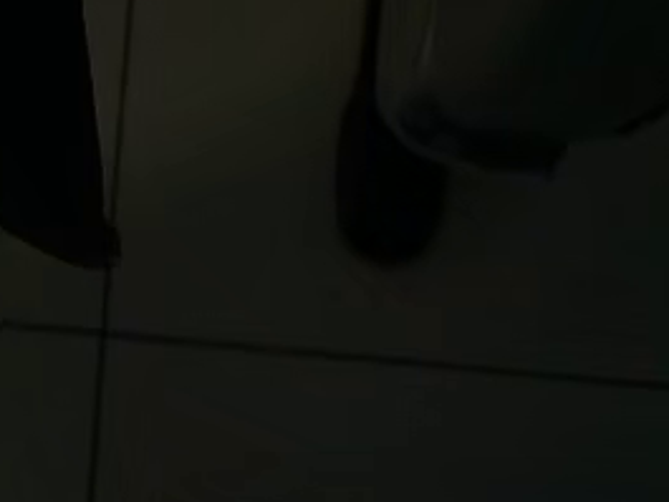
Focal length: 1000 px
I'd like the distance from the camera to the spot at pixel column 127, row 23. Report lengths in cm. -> It's 64.2 cm away.
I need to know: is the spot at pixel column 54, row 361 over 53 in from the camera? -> nope
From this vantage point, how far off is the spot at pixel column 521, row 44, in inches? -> Estimated at 10.1 in.
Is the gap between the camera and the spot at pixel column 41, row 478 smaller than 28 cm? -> nope
